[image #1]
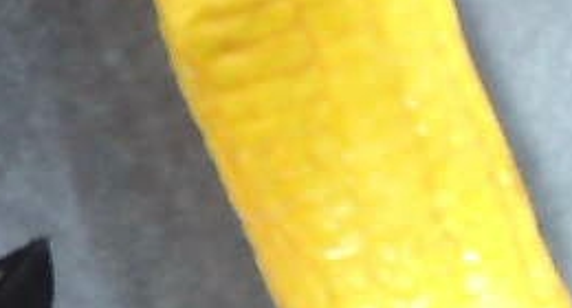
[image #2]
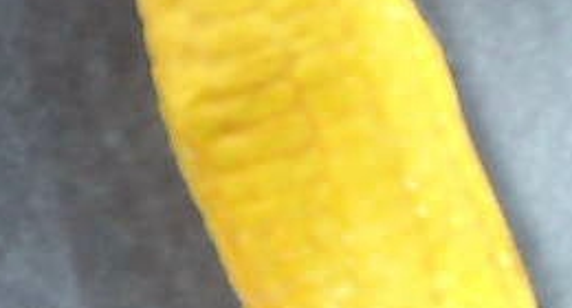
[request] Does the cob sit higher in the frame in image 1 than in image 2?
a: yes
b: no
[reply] a: yes
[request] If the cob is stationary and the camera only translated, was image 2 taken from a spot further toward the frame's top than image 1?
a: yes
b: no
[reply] a: yes
